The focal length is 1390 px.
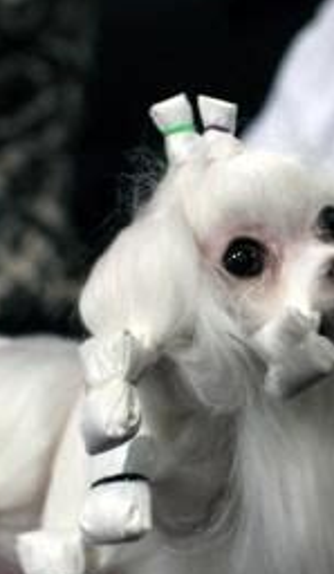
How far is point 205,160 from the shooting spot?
0.68m

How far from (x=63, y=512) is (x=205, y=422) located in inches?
4.2

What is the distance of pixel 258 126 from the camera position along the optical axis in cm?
136

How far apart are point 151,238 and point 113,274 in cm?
3

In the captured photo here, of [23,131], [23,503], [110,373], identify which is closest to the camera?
[110,373]

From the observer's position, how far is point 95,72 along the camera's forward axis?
1991 mm

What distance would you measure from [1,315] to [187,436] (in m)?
0.77

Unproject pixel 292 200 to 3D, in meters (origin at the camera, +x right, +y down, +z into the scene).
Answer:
(0.06, -0.04, 0.66)

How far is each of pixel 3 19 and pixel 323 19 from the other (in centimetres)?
33

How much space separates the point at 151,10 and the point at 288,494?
150 cm

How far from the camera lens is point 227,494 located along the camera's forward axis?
2.27 feet

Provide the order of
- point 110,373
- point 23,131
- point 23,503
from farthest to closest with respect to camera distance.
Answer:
1. point 23,131
2. point 23,503
3. point 110,373

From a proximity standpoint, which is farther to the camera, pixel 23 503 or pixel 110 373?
pixel 23 503

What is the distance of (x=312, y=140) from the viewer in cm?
129

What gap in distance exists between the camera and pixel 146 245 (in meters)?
0.65

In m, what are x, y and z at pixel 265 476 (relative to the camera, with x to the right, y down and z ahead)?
(0.05, 0.09, 0.67)

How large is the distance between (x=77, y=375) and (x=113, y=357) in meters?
0.19

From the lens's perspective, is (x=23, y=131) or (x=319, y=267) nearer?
(x=319, y=267)

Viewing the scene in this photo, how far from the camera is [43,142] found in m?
1.51

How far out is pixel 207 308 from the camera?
643 millimetres

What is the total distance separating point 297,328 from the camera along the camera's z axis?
0.62m

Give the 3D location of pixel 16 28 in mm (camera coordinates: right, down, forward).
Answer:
(-154, -265, 1425)

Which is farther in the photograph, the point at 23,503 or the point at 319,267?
the point at 23,503
